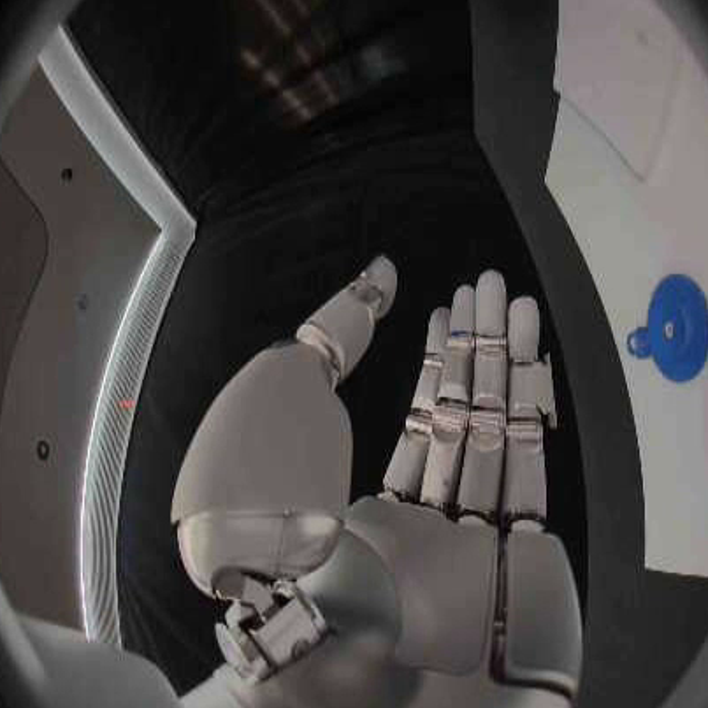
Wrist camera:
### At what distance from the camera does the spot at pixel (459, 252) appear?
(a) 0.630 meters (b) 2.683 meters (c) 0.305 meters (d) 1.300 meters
a

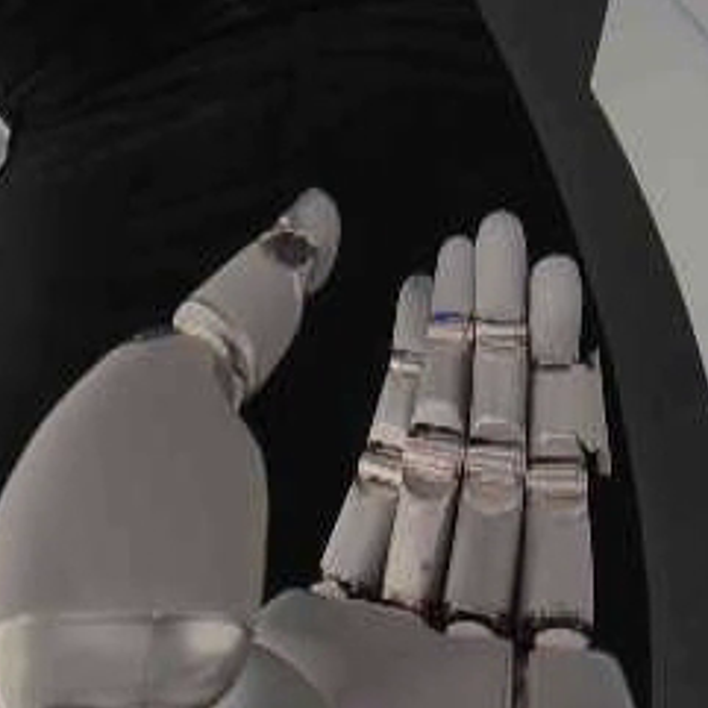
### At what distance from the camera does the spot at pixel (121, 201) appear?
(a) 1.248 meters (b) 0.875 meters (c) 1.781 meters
b

